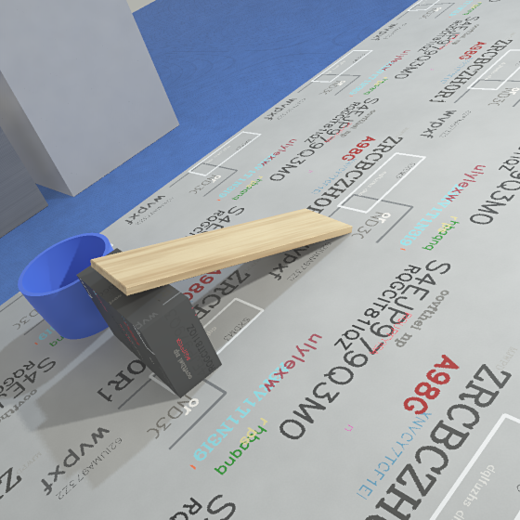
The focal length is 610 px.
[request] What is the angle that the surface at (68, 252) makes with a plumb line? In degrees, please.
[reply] 4
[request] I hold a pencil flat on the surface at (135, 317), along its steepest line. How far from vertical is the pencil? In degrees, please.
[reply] 89
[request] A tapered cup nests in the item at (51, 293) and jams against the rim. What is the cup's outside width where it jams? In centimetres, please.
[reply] 6.9
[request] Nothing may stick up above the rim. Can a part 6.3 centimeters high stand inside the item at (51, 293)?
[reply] no
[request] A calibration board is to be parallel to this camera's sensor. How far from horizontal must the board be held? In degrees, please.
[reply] 56
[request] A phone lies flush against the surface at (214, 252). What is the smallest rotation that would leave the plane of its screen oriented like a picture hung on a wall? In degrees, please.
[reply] 68
